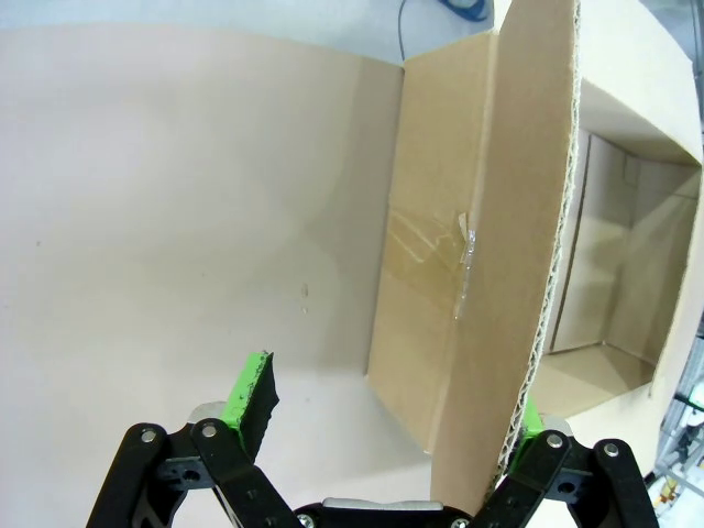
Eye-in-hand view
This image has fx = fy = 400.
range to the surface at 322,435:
12.5 inches
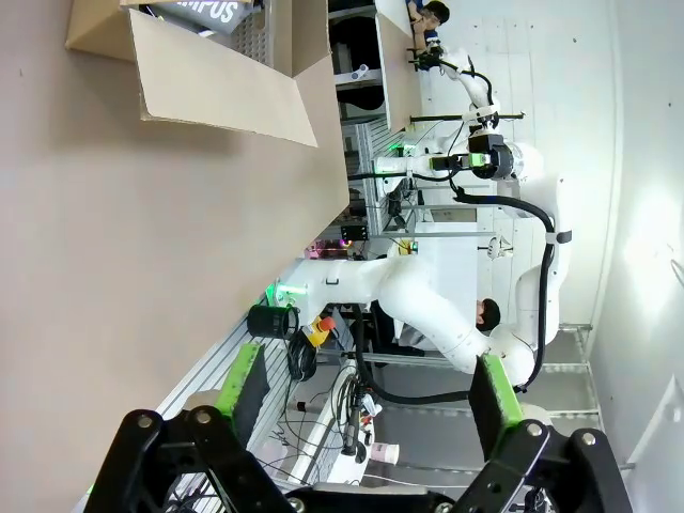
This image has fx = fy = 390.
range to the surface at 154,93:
11.3 inches
